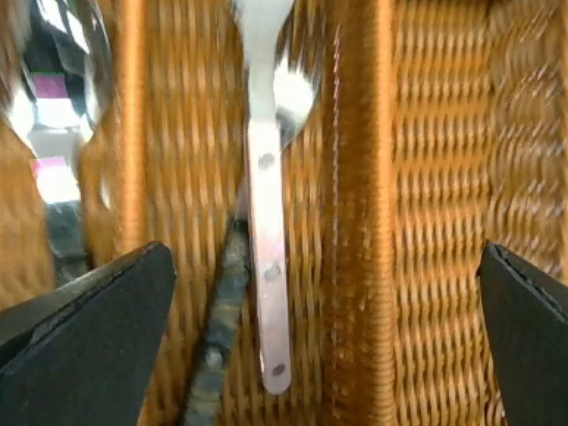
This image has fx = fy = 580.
the silver fork at <264, 199> camera depth: 0.227 metres
distance the dark handle at <215, 360> to the spot at pixel <263, 219>: 0.061 metres
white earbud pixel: not visible
distance from the shiny spoon at <56, 37> to the spot at pixel <34, 119>: 0.029 metres
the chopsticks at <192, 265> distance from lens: not visible
depth at the spot at pixel <521, 356>: 0.111 metres
